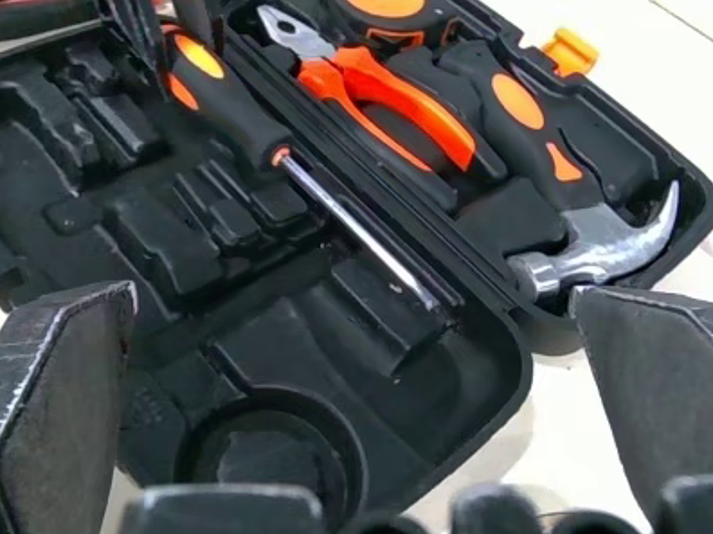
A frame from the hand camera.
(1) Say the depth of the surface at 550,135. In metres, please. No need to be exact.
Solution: 0.33
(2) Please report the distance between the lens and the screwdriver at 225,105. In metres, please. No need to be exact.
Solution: 0.29
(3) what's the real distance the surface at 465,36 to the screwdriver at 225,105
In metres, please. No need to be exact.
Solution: 0.16
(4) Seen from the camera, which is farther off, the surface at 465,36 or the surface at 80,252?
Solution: surface at 465,36
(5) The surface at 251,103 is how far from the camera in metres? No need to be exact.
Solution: 0.30
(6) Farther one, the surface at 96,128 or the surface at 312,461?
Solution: surface at 96,128
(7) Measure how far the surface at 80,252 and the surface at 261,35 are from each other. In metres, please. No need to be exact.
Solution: 0.15
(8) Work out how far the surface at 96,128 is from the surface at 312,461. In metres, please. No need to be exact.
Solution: 0.17
